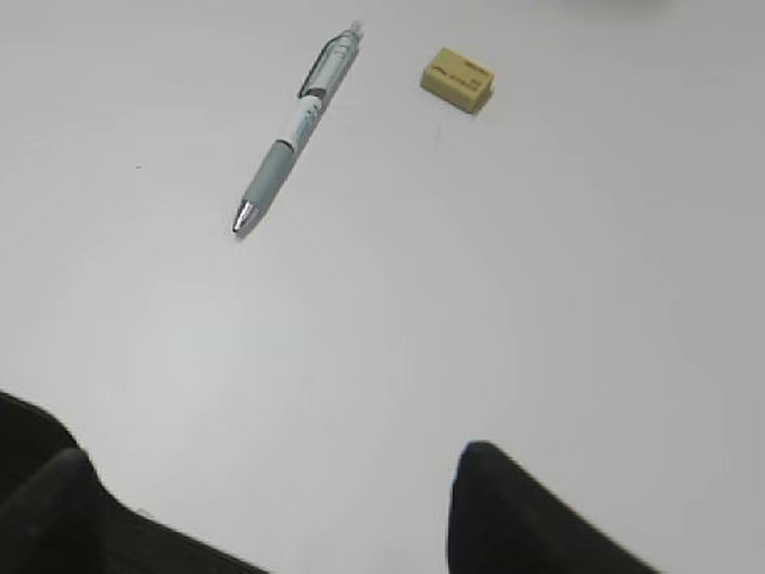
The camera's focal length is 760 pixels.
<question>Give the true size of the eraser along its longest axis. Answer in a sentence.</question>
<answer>It's about 1.4 inches long.</answer>
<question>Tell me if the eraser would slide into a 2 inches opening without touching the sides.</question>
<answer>Yes</answer>
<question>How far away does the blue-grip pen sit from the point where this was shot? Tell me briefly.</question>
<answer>15.1 inches or so.</answer>
